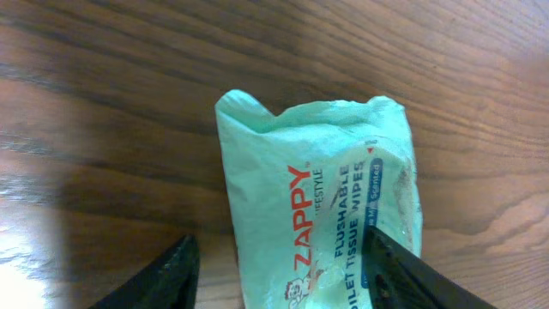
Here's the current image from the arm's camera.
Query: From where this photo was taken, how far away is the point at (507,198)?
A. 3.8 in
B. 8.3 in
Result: B.
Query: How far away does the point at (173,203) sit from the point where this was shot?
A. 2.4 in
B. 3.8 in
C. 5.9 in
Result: B.
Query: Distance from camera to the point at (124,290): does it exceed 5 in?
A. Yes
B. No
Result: B.
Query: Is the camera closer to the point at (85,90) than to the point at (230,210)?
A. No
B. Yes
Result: B.
